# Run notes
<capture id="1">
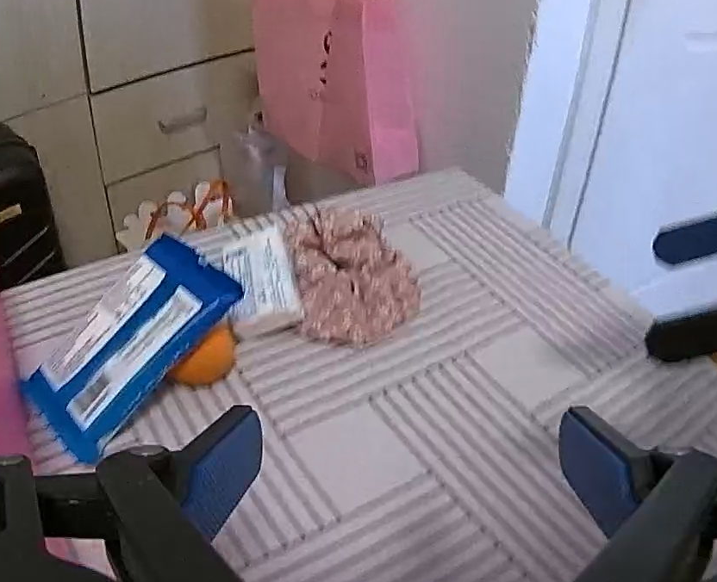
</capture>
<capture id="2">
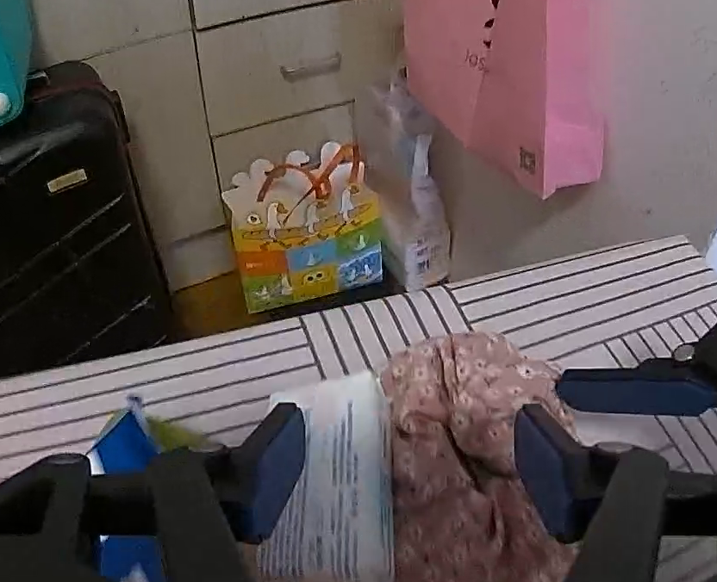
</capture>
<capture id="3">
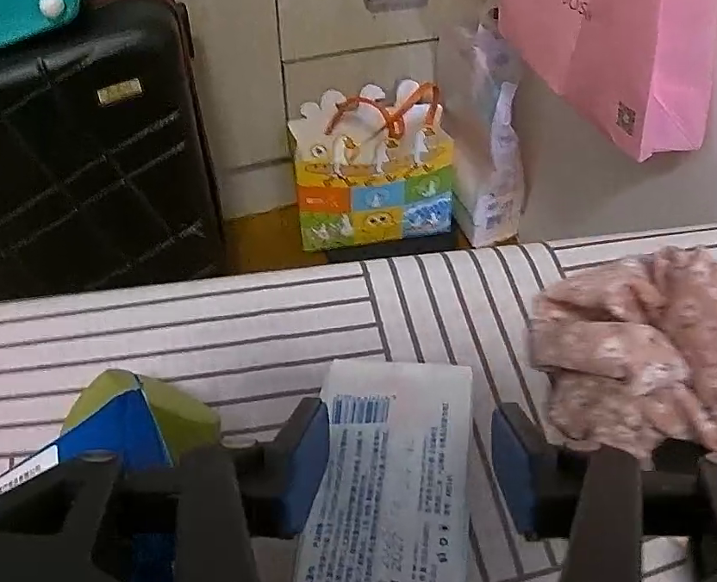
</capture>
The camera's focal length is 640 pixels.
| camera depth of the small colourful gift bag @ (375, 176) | 96.5 centimetres |
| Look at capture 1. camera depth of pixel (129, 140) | 112.8 centimetres |
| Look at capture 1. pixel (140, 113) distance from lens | 111.1 centimetres |
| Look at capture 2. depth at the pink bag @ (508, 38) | 60.8 centimetres |
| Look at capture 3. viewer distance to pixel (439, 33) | 94.9 centimetres |
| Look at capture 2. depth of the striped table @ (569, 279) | 31.5 centimetres |
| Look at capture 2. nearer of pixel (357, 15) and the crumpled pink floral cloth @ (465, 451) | The crumpled pink floral cloth @ (465, 451) |
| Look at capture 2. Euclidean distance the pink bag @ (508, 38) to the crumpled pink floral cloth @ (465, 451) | 51.0 centimetres |
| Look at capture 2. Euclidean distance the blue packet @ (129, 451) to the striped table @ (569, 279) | 22.7 centimetres |
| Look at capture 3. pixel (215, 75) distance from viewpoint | 90.5 centimetres |
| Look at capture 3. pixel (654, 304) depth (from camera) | 17.1 centimetres |
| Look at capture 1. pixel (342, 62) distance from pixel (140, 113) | 46.5 centimetres |
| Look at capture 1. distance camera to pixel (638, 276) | 109.3 centimetres |
